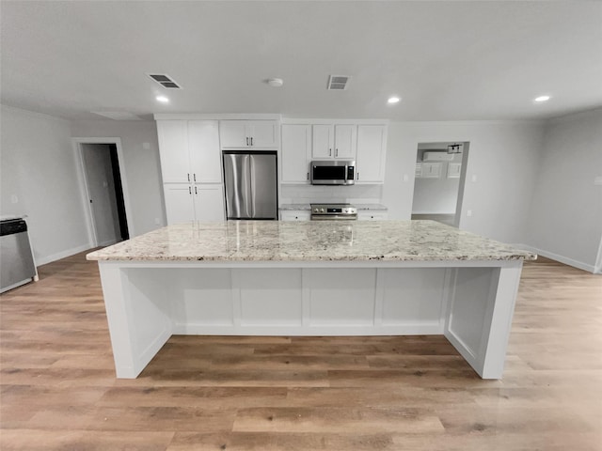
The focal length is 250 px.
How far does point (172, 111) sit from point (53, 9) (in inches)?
90.5

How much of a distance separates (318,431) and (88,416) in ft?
4.26

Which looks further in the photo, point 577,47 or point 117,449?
point 577,47

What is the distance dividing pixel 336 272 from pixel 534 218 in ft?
15.6

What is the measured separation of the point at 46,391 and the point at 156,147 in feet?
12.7

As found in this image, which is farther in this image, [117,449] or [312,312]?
[312,312]

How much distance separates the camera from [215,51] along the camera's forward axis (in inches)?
75.0

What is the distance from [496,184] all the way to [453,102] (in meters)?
2.25

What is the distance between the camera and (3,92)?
2809 millimetres

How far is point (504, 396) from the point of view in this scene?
1.53 metres

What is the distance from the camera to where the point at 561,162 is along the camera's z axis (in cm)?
407

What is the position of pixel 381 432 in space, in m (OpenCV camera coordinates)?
(0.42, 1.10, 1.30)

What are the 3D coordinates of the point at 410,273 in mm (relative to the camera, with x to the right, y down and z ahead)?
(888, 392, 1987)

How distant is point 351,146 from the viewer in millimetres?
4203

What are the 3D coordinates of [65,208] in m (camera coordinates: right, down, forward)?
(-4.02, -0.30, 4.18)

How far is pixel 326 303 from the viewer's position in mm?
2031

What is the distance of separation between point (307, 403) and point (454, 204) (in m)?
8.51

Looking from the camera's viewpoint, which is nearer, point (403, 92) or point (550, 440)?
point (550, 440)

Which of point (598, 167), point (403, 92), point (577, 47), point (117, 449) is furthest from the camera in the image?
point (598, 167)

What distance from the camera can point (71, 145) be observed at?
4.34 m

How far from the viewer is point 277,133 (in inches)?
156

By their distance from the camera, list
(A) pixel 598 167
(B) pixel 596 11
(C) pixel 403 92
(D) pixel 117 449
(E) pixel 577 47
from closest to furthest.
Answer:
1. (D) pixel 117 449
2. (B) pixel 596 11
3. (E) pixel 577 47
4. (C) pixel 403 92
5. (A) pixel 598 167

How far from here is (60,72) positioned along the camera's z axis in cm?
229
